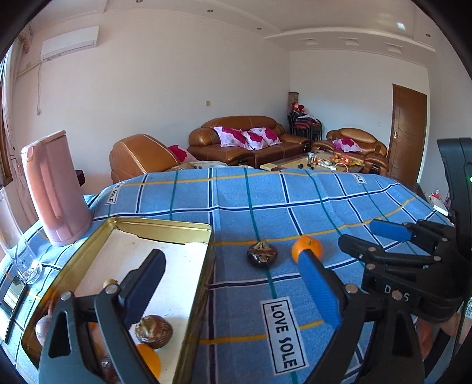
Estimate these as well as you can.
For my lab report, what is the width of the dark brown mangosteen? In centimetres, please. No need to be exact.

4 cm

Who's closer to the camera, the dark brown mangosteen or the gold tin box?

the gold tin box

